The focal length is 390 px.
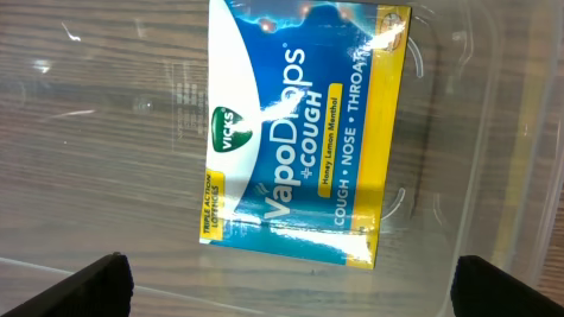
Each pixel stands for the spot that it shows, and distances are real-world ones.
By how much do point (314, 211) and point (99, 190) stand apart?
0.14m

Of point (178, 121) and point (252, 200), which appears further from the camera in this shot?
point (178, 121)

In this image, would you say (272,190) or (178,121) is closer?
(272,190)

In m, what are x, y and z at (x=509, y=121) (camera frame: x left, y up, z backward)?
(-0.104, 0.017, -0.173)

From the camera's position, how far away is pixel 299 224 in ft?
0.55

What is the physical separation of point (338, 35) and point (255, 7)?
0.04 m

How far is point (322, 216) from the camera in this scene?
6.54 inches

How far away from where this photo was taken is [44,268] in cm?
25.8

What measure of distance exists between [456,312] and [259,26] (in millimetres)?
118

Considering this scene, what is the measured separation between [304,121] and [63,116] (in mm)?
152

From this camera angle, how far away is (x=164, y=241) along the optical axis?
23.2 centimetres

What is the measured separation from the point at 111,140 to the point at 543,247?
0.23m

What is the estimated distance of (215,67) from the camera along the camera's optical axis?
15.7 cm

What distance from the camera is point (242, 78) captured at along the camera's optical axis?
15.6 cm

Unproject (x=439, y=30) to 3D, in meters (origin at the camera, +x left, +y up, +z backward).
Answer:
(-0.071, 0.058, -0.169)

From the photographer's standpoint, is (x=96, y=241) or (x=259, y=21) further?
(x=96, y=241)

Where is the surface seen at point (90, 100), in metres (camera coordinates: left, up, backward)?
(0.108, 0.033, -0.216)

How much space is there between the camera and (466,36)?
167 mm

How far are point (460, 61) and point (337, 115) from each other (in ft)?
0.22

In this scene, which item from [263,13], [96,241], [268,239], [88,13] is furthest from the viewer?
[96,241]

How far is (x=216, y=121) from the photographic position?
0.532ft

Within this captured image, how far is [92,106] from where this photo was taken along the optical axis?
217 mm

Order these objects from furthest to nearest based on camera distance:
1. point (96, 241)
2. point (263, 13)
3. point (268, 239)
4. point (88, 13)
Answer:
point (96, 241), point (88, 13), point (268, 239), point (263, 13)
